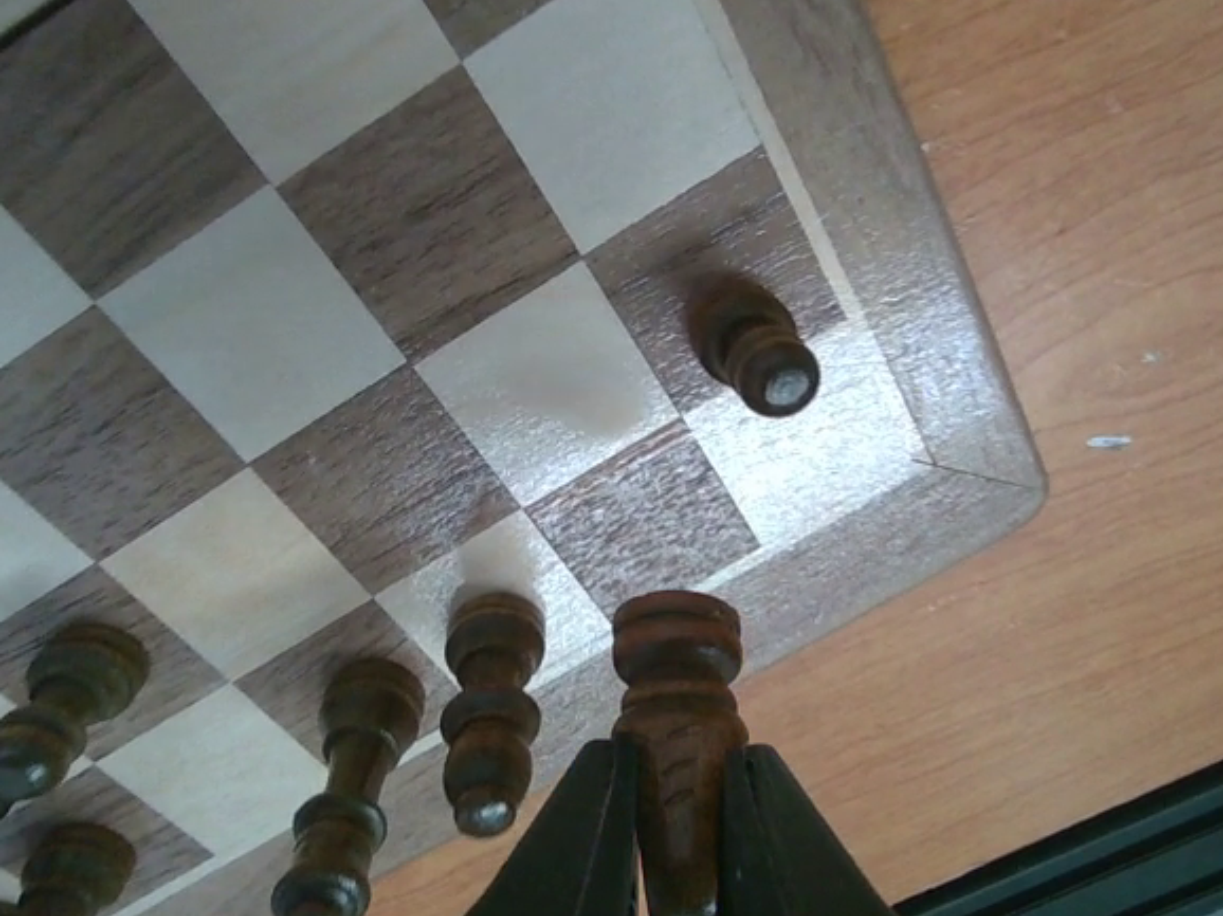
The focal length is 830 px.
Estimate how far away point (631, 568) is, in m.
0.147
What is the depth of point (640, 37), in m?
0.111
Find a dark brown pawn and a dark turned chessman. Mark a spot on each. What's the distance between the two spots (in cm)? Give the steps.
Dark brown pawn: pixel (496, 637), depth ≈ 13.6 cm
Dark turned chessman: pixel (77, 870), depth ≈ 14.8 cm
Offset across the image ≈ 9.0 cm
Depth offset = 14.8 − 13.6 = 1.2 cm
Total distance = √(offset across the image² + depth offset²) = √(9.0² + 1.2²) = 9.1 cm
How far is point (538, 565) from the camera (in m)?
0.144
